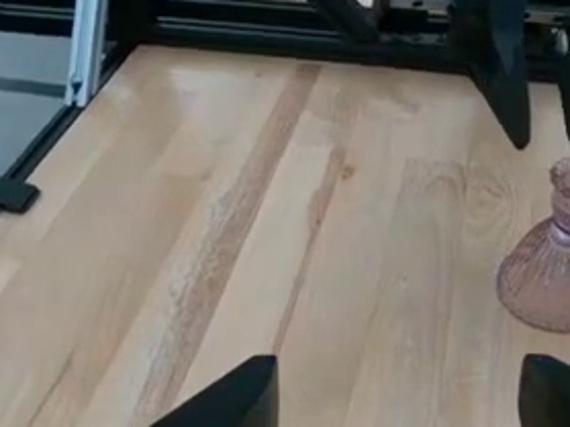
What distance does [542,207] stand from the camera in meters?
0.452

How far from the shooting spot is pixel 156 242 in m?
0.453

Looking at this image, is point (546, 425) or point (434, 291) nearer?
point (546, 425)

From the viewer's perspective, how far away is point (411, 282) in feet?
1.344

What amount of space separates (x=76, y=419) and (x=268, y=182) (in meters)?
0.215

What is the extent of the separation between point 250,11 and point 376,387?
16.35 inches

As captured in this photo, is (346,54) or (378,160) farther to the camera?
(346,54)

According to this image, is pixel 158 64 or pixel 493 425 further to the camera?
pixel 158 64

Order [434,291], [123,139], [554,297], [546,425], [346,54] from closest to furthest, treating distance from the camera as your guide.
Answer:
[546,425], [554,297], [434,291], [123,139], [346,54]

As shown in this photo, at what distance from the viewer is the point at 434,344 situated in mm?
373

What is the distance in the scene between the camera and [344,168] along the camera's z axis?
1.632 feet

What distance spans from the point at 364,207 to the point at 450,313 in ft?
0.357

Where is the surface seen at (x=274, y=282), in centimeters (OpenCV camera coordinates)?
(-0.6, 4.4, 41.8)

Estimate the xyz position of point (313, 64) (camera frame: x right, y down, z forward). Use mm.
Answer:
(27, -134, 612)

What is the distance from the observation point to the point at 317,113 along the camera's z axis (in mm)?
554

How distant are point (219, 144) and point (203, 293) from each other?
0.156 m

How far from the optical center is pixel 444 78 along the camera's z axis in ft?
1.908

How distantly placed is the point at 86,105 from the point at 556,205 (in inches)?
15.82

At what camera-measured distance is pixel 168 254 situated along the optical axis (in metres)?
0.444

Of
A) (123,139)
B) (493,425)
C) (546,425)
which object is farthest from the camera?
(123,139)

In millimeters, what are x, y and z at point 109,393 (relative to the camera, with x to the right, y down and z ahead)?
(-97, 100, 366)

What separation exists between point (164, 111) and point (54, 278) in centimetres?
19.3

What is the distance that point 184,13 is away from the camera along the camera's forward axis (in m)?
0.660
